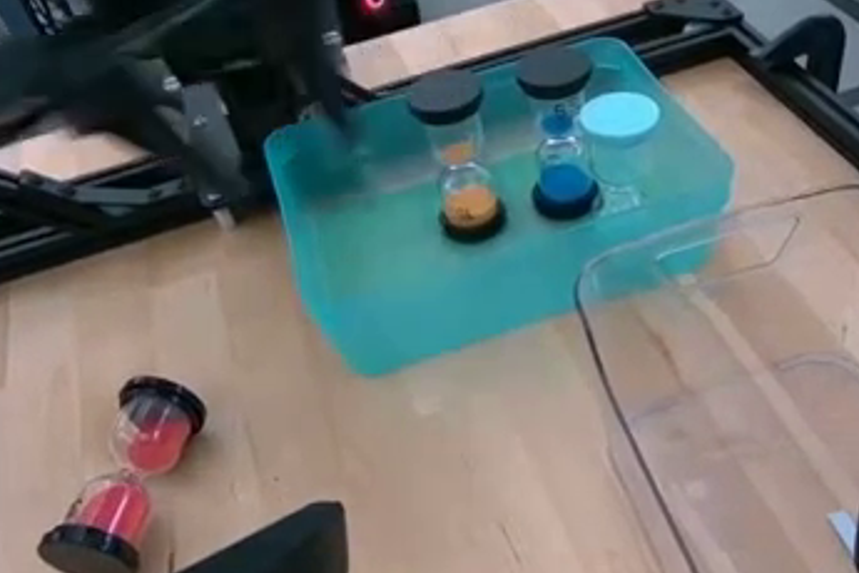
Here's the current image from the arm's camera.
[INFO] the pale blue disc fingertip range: 15.0 in
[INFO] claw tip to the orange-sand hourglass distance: 17.5 in
